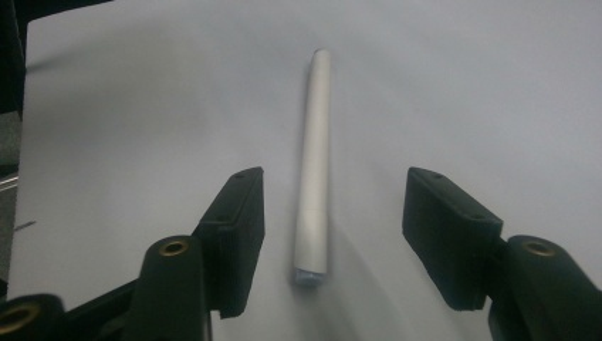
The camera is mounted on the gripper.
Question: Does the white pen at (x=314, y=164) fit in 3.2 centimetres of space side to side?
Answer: Yes

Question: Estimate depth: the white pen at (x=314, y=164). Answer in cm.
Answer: 14.6 centimetres

